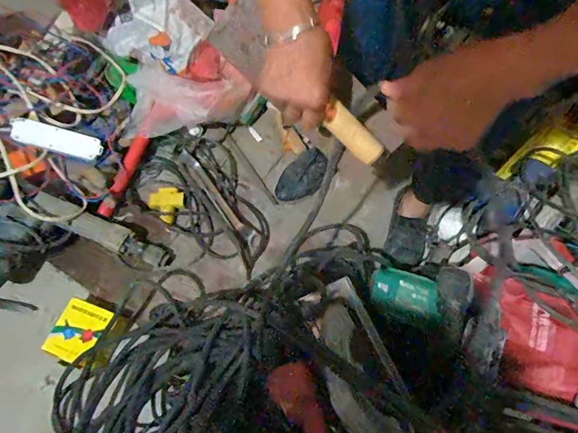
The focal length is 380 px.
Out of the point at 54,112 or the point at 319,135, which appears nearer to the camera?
the point at 319,135

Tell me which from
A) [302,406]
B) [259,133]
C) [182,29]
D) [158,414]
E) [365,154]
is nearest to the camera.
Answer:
[365,154]

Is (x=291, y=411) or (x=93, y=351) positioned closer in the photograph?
(x=291, y=411)

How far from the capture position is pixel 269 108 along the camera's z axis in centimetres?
98.7

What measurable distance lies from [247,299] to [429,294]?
37.4 cm

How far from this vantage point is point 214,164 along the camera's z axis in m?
0.947

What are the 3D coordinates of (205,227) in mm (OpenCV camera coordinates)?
(-193, 27, 902)

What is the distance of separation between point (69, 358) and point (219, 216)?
408 millimetres

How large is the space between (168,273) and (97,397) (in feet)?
0.886

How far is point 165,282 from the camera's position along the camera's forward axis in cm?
86.2

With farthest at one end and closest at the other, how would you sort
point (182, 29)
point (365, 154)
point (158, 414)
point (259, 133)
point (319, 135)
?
point (259, 133) > point (182, 29) > point (158, 414) > point (319, 135) > point (365, 154)

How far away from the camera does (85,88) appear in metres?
0.977

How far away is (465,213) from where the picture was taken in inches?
32.29

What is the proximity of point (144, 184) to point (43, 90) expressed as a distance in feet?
0.956

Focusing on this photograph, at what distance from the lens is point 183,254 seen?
2.896ft

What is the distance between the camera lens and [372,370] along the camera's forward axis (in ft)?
2.060

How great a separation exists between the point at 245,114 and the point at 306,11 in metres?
0.602

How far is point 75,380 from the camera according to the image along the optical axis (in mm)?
762

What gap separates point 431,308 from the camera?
0.652 meters

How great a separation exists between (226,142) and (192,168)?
0.350 ft

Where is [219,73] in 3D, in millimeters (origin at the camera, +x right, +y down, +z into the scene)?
(-158, -329, 884)

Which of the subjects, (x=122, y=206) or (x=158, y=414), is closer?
(x=158, y=414)

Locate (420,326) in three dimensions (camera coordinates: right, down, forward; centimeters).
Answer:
(22.8, 18.9, 64.4)
